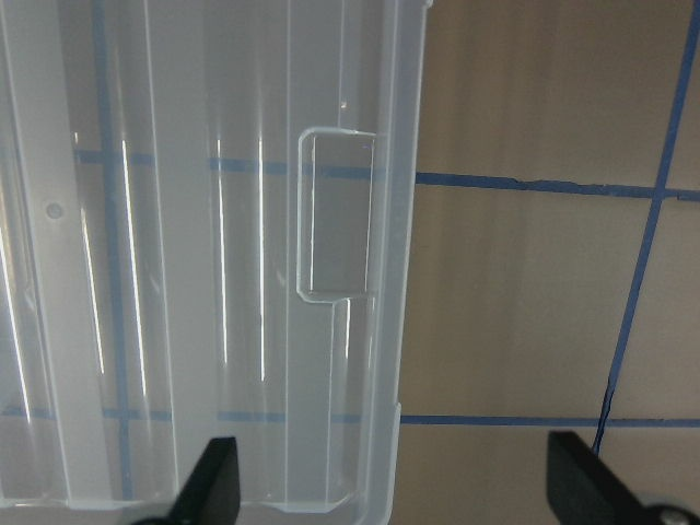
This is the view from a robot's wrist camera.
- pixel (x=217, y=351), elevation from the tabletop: 0 cm
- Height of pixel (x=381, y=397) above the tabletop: 18 cm
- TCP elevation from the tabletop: 29 cm
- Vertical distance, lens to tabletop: 43 cm
